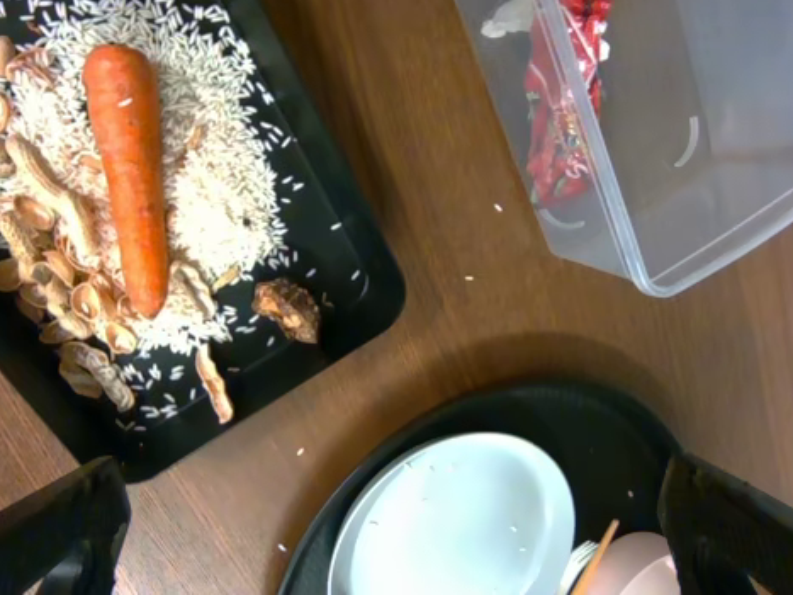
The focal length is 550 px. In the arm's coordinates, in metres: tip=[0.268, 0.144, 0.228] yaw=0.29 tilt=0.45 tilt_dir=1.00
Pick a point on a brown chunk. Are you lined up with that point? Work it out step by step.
Brown chunk: at (286, 305)
Going straight down, the gripper lands at: (254, 284)
Offset right in the picture: about 0.016 m
Offset up in the picture: about -0.010 m
Picture right, in the arm's axes = (cos(yaw), sin(yaw)) = (cos(0.29), sin(0.29)) = (0.958, 0.286)
Picture up, in the arm's axes = (-sin(yaw), cos(yaw)) = (-0.286, 0.958)
Move = offset right * picture right + offset up * picture up = 0.016 * (0.958, 0.286) + (-0.010) * (-0.286, 0.958) = (0.018, -0.005) m
Target = tip + move = (0.268, 0.144) + (0.018, -0.005) = (0.286, 0.139) m
Length of the move = sqrt(0.018^2 + (-0.005)^2) = 0.019 m
Lined up (within 0.02 m)? 0.019 < 0.02, so yes
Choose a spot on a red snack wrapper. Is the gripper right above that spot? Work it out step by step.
Red snack wrapper: at (557, 167)
Going straight down, the gripper lands at: (254, 284)
Offset right in the picture: about 0.163 m
Offset up in the picture: about 0.066 m
Picture right, in the arm's axes = (cos(yaw), sin(yaw)) = (cos(0.29), sin(0.29)) = (0.958, 0.286)
Picture up, in the arm's axes = (-sin(yaw), cos(yaw)) = (-0.286, 0.958)
Move = offset right * picture right + offset up * picture up = 0.163 * (0.958, 0.286) + 0.066 * (-0.286, 0.958) = (0.137, 0.110) m
Target = tip + move = (0.268, 0.144) + (0.137, 0.110) = (0.405, 0.254) m
Length of the move = sqrt(0.137^2 + 0.110^2) = 0.176 m
Lined up (within 0.02 m)? 0.176 >= 0.02, so no
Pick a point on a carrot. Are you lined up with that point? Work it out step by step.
Carrot: at (119, 75)
Going straight down, the gripper lands at: (254, 284)
Offset right in the picture: about -0.059 m
Offset up in the picture: about 0.103 m
Picture right, in the arm's axes = (cos(yaw), sin(yaw)) = (cos(0.29), sin(0.29)) = (0.958, 0.286)
Picture up, in the arm's axes = (-sin(yaw), cos(yaw)) = (-0.286, 0.958)
Move = offset right * picture right + offset up * picture up = -0.059 * (0.958, 0.286) + 0.103 * (-0.286, 0.958) = (-0.086, 0.082) m
Target = tip + move = (0.268, 0.144) + (-0.086, 0.082) = (0.182, 0.226) m
Length of the move = sqrt((-0.086)^2 + 0.082^2) = 0.119 m
Lined up (within 0.02 m)? 0.119 >= 0.02, so no
